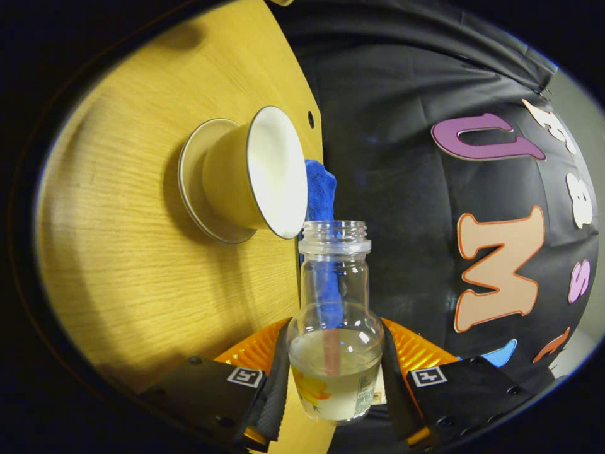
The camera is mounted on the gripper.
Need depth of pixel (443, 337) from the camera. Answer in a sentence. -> It's 39.3 cm away.
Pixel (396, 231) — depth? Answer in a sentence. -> It's roughly 49.3 cm from the lens.
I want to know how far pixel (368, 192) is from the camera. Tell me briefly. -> Depth: 53.5 cm.
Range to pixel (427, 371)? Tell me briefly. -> Somewhere near 5.3 cm.
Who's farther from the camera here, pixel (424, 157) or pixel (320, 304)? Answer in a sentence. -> Pixel (424, 157) is the farther one.
